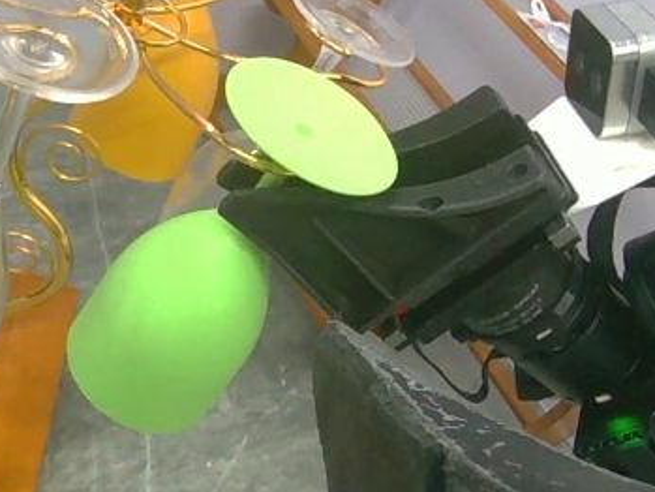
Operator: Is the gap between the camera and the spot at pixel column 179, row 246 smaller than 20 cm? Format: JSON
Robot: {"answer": false}
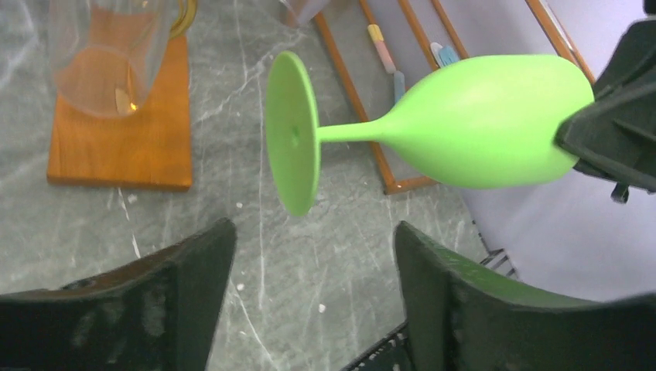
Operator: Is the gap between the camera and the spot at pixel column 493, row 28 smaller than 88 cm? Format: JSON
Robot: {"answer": true}
